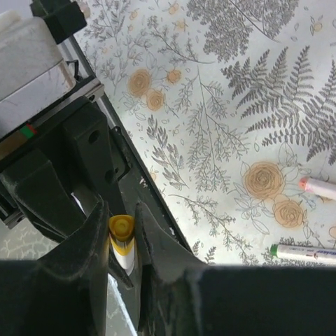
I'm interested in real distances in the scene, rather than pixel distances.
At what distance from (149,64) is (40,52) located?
0.354 metres

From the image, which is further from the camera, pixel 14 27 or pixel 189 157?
pixel 189 157

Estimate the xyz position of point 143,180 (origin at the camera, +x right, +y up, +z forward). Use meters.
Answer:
(-0.035, -0.018, 0.415)

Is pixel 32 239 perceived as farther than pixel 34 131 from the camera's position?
Yes

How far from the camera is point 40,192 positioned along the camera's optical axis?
134mm

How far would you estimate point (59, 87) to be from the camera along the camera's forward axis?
94 millimetres

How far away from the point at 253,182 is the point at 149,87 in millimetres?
190

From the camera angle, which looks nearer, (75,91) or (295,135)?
(75,91)

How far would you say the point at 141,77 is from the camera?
431 millimetres

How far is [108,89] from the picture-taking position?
0.459 meters

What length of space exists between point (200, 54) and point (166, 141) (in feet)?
0.375

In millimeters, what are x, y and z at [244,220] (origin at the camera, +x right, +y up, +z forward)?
(81, -57, 343)

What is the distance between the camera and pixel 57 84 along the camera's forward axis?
94 mm

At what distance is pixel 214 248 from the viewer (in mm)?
357

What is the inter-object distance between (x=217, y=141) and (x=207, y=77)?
81 mm

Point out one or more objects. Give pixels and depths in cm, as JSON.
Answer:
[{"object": "yellow cap", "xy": [121, 225], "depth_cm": 13.0}]

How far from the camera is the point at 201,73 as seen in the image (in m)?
0.383

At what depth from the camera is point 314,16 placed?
12.77 inches
